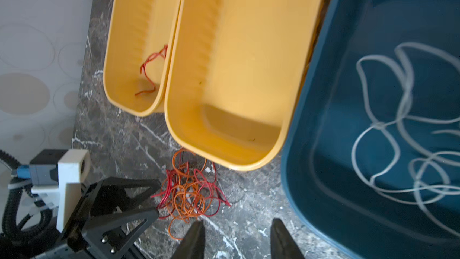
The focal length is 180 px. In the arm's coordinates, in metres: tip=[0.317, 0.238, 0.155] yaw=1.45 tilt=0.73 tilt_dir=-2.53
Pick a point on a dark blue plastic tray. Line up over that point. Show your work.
Dark blue plastic tray: pixel (295, 161)
Where the gripper would land: (296, 177)
Gap right in the image ~ 0.008 m
Gap up in the image ~ 0.023 m
Image right, in the arm's axes = (cos(yaw), sin(yaw)) = (cos(1.45), sin(1.45)) = (0.121, 0.993)
Image up, in the arm's axes = (-sin(yaw), cos(yaw)) = (-0.993, 0.121)
Move = gap right * image right + gap up * image up = 0.008 * (0.121, 0.993) + 0.023 * (-0.993, 0.121) = (-0.022, 0.011) m
New position = tip + move = (0.317, 0.238) + (-0.022, 0.011) = (0.295, 0.249) m
Distance to move = sqrt((-0.022)**2 + 0.011**2) = 0.025 m
Lined up before the move (within 0.02 m)? 0.025 >= 0.02, so no
